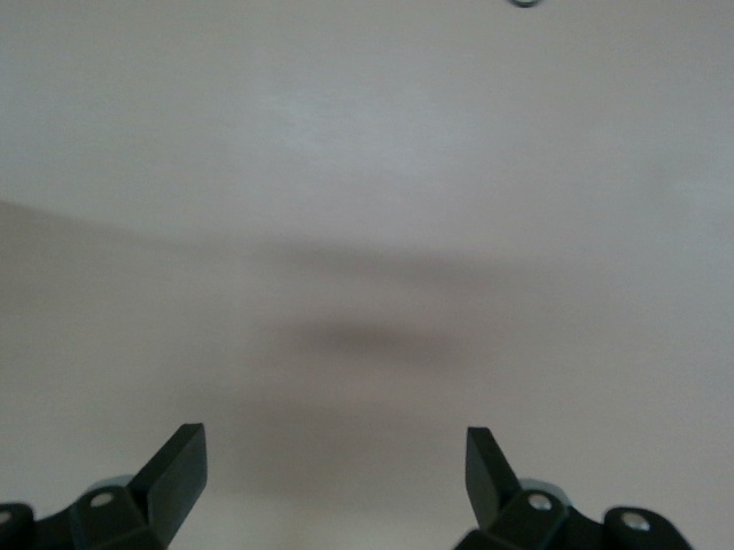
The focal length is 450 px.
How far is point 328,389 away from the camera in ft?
1.692

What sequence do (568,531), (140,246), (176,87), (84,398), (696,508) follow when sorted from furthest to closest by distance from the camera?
(696,508)
(84,398)
(140,246)
(176,87)
(568,531)

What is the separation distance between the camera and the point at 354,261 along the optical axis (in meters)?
0.487

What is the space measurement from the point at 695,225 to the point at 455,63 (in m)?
0.316

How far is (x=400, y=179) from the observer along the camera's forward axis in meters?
0.471

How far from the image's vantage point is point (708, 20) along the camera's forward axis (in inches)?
17.48

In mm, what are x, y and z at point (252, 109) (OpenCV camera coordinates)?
(-121, -173, 456)

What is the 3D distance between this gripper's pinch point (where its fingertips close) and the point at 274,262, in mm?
344

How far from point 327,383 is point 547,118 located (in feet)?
1.234

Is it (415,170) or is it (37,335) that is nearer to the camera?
(415,170)

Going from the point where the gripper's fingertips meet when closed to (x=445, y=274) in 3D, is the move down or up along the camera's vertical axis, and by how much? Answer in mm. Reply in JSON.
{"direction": "up", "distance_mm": 62}

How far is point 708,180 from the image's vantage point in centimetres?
47.4

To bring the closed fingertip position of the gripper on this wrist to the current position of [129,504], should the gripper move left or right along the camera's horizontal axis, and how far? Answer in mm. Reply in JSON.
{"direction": "left", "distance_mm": 48}

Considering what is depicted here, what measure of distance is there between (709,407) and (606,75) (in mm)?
405

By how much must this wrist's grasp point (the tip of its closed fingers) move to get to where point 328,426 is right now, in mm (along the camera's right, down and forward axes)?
(-38, 118, 361)

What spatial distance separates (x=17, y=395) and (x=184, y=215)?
0.298m

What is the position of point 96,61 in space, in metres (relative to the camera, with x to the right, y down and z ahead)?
(-0.277, -0.219, 0.446)

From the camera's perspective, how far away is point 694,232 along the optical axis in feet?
1.590

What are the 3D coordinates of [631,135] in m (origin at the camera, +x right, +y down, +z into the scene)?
(0.276, -0.149, 0.465)

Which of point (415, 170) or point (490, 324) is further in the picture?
point (490, 324)

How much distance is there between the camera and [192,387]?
0.514 m

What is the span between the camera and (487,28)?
44.4 centimetres

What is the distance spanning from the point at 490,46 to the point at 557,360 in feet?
1.150

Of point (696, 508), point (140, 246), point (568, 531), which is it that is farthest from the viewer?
point (696, 508)

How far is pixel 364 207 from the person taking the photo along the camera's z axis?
476 millimetres

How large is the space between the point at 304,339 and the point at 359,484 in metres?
0.195
